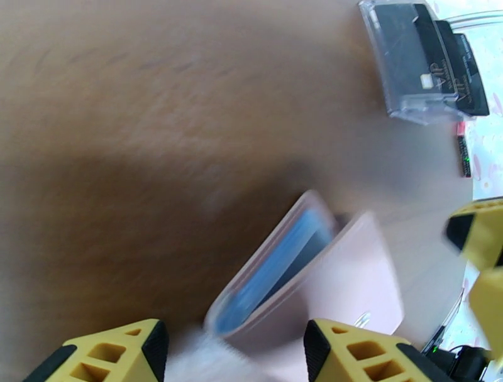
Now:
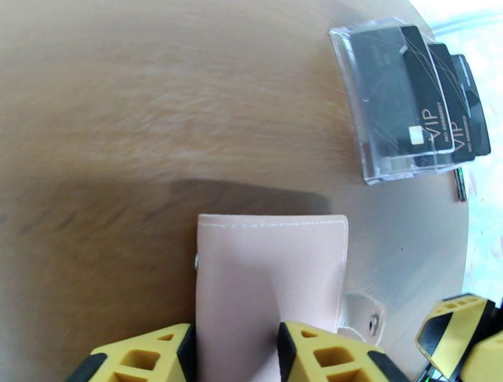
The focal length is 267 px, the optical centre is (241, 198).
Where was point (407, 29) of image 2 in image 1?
[418, 6]
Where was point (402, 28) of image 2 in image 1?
[414, 5]
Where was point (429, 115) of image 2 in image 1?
[437, 68]
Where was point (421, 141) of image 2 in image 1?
[430, 86]
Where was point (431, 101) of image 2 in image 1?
[437, 58]
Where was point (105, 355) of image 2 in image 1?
on the gripper
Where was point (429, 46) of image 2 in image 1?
[436, 21]
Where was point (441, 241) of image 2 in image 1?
[449, 202]
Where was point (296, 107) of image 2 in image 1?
[339, 42]
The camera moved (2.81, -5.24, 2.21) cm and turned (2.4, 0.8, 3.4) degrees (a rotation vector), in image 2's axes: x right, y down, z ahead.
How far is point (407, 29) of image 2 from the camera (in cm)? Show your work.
In image 1: (418, 6)
Lens distortion: too large to triangulate
Depth by eye ≈ 11.5 cm
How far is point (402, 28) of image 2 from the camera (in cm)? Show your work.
In image 1: (414, 5)
Lens distortion: too large to triangulate
Depth by eye ≈ 11.7 cm
